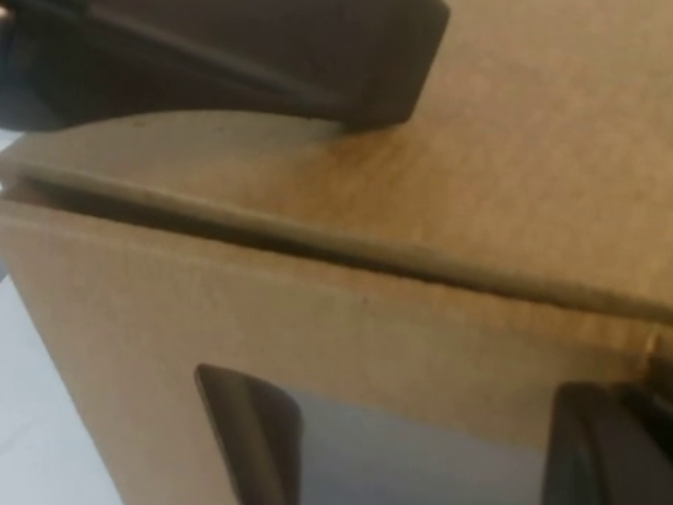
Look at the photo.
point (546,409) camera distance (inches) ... 5.0
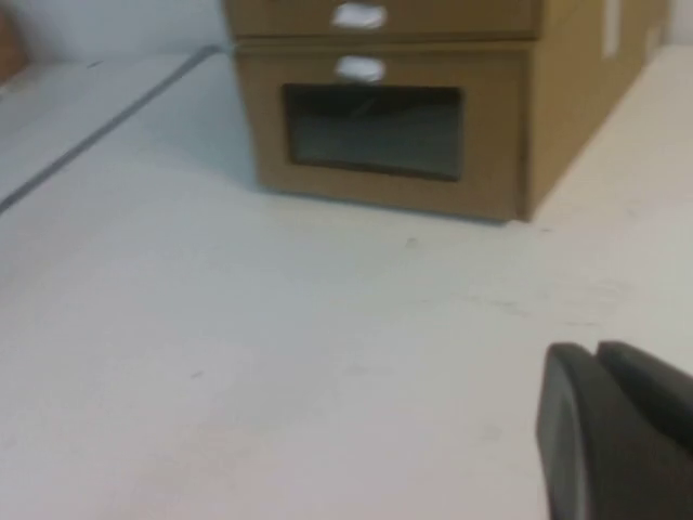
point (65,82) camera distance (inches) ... 49.0
